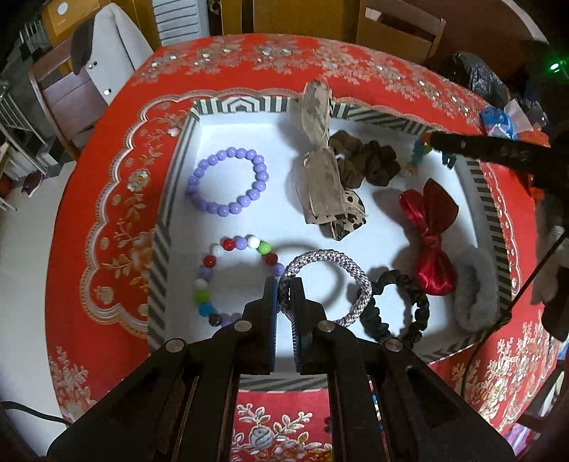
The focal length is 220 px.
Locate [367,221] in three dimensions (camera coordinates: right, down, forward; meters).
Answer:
(0.074, -0.009, 0.178)

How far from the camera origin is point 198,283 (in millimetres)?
146

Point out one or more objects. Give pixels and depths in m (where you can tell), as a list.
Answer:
- red satin bow (430, 227): 0.160 m
- silver braided hair tie (353, 271)
- black scrunchie (395, 309): 0.154 m
- brown scrunchie (366, 160): 0.178 m
- grey fluffy tie (475, 291)
- purple bead bracelet (228, 181)

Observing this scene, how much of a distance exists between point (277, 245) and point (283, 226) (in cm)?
1.6

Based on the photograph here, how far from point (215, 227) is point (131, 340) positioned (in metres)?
0.12

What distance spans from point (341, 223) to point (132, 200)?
0.19 metres

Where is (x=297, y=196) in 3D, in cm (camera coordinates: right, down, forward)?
(1.3, -3.0, 18.0)

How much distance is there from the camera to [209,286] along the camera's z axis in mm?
150

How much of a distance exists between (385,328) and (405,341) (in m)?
0.03

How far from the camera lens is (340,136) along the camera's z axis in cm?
17.6

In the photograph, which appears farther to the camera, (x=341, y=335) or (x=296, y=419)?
(x=296, y=419)

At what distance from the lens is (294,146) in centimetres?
19.7

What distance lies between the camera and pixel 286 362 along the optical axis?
13.6cm

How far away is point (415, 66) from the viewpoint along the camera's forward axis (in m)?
0.34

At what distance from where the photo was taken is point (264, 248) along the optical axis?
0.16 metres

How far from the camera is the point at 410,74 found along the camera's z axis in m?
0.31

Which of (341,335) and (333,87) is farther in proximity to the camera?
(333,87)

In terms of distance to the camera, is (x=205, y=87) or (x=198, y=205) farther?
(x=205, y=87)
